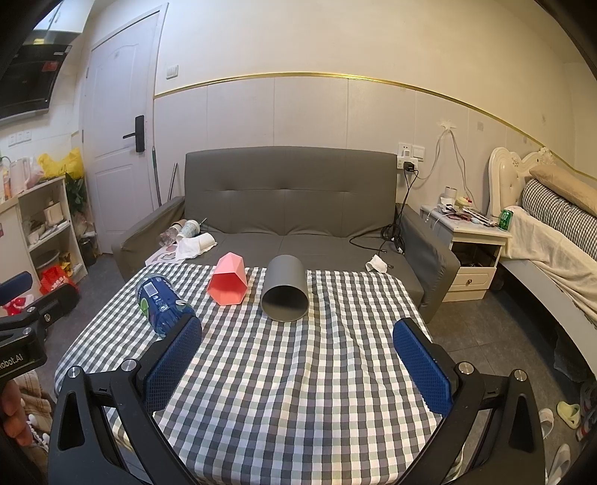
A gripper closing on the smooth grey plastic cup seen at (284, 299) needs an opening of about 63 millimeters.
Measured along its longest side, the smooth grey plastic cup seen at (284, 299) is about 110 millimeters.
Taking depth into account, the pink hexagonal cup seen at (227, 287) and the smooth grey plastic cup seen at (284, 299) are 99 millimeters apart.
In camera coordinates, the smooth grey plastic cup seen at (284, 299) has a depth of 373 millimeters.
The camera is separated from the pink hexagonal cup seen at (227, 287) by 367 millimeters.
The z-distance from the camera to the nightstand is 1058 millimeters.
